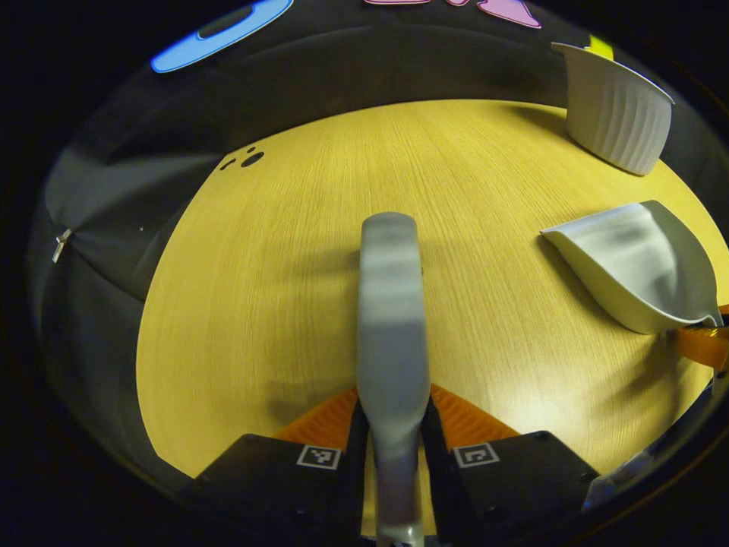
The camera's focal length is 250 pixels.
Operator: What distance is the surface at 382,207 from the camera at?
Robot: Around 22.6 cm
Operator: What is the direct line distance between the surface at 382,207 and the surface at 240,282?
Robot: Around 16.4 cm
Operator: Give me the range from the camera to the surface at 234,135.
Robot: Around 46.2 cm
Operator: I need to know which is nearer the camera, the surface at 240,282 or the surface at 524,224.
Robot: The surface at 524,224
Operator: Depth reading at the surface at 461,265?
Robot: Around 17.1 cm
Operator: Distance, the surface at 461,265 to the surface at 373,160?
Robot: Around 19.4 cm
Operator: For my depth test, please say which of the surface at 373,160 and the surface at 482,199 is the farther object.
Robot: The surface at 373,160
